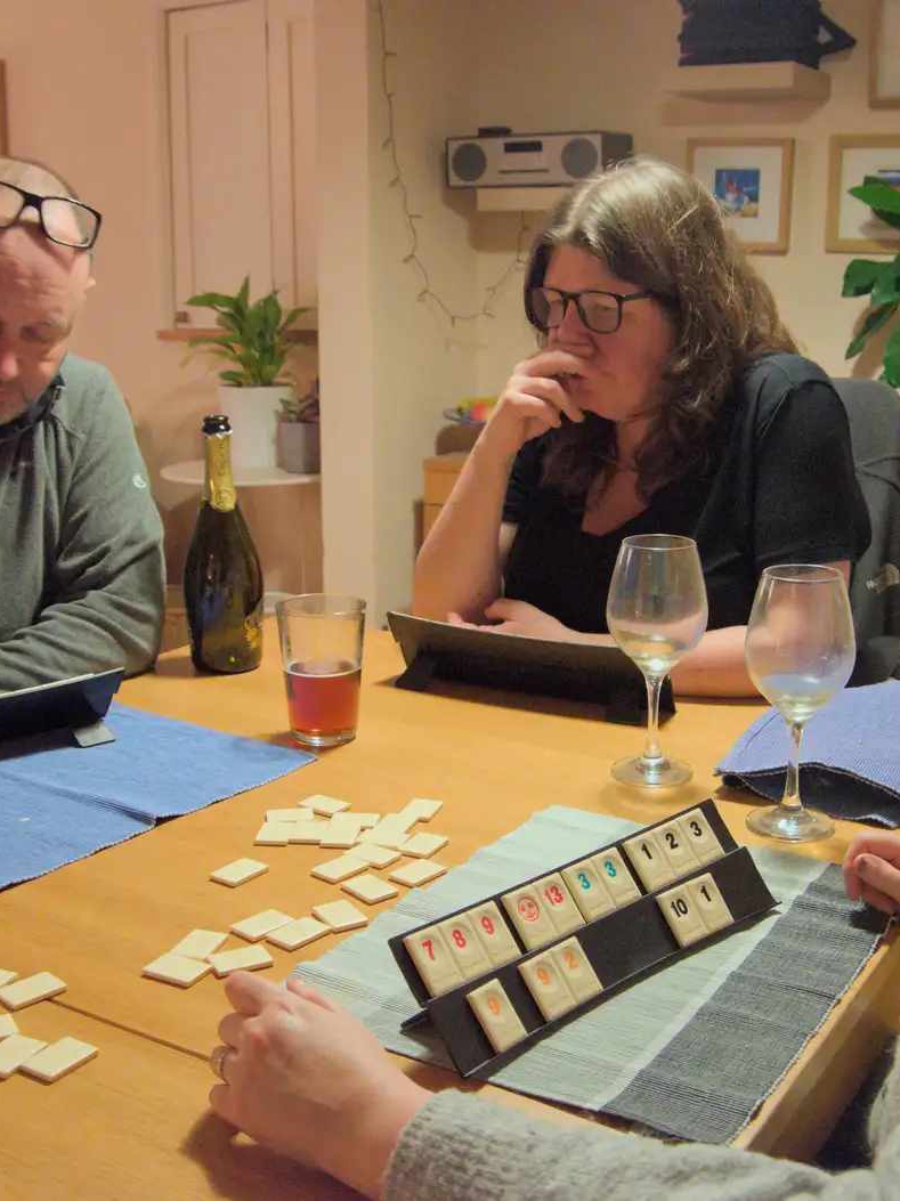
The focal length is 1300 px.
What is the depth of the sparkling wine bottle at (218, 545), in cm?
171.5
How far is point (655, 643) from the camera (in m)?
1.33
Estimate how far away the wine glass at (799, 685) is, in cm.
121.1
